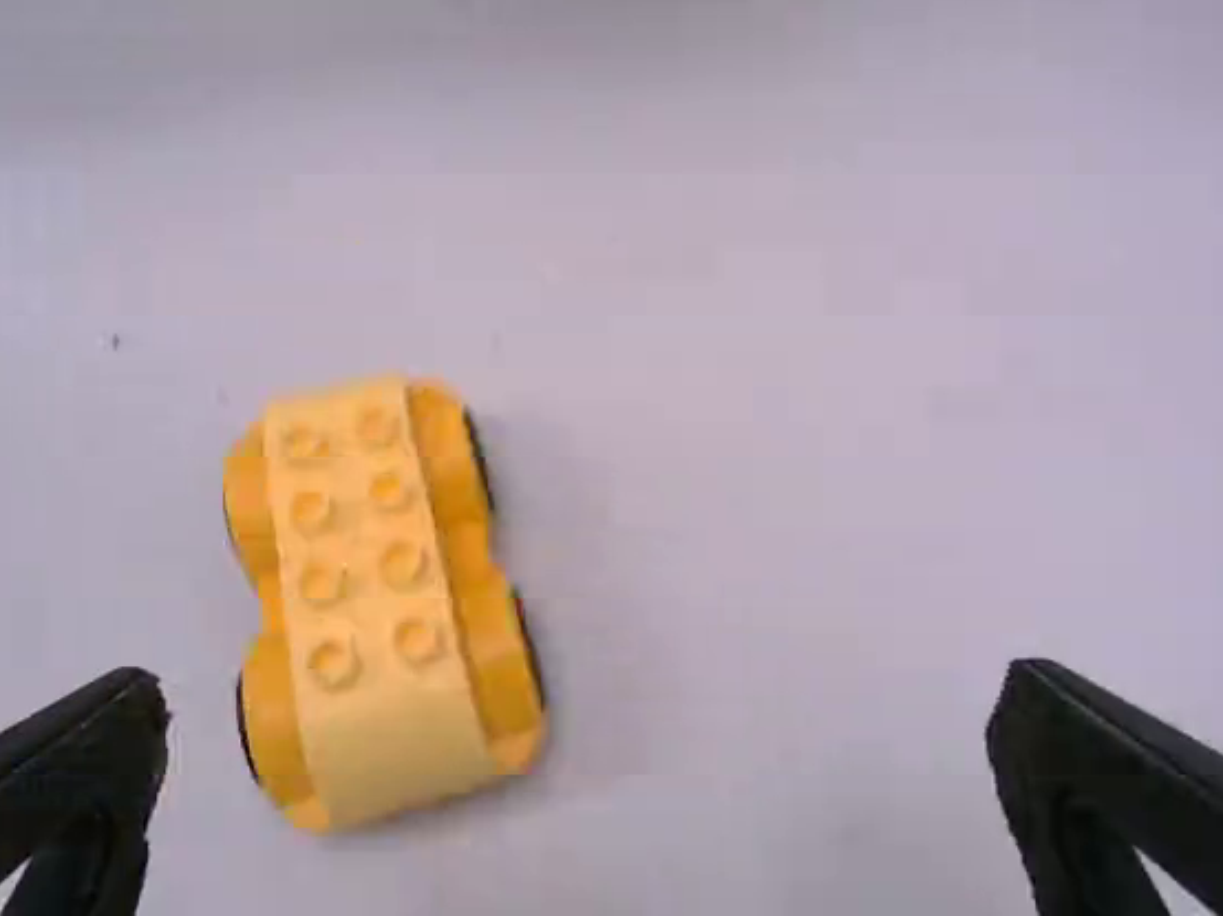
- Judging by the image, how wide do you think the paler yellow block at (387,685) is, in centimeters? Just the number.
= 5.1
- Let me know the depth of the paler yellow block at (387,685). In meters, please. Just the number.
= 0.164
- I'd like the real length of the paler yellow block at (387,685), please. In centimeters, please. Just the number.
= 9.1
